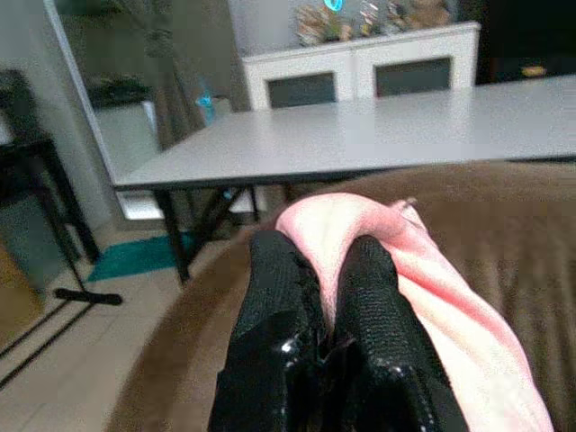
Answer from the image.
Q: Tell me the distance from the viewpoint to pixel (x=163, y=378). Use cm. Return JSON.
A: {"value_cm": 35.2}
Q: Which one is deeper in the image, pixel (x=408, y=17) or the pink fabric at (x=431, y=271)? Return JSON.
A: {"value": "pixel (x=408, y=17)"}
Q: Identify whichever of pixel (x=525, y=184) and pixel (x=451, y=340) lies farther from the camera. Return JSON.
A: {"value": "pixel (x=525, y=184)"}
